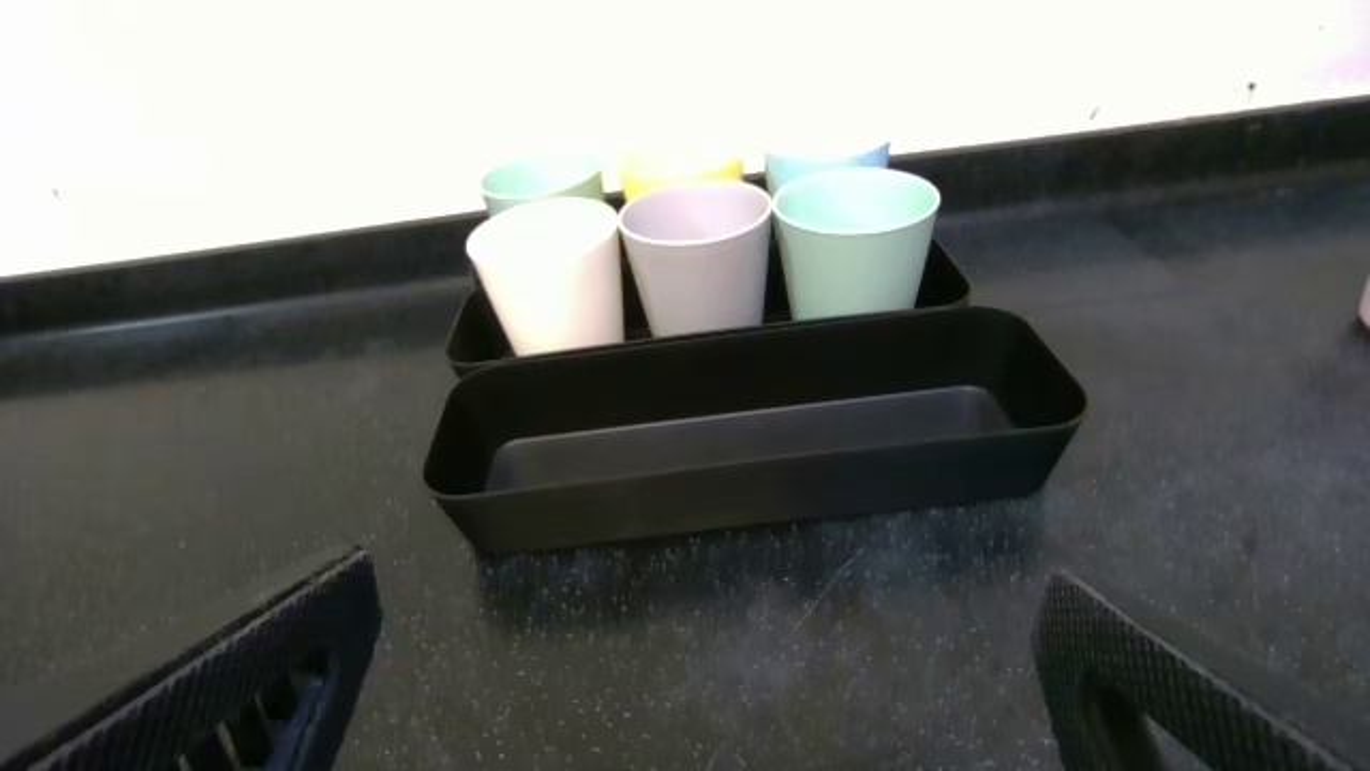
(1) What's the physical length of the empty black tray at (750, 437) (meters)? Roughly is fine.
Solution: Approximately 0.27 m.
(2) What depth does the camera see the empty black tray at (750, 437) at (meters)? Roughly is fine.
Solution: Approximately 0.34 m.
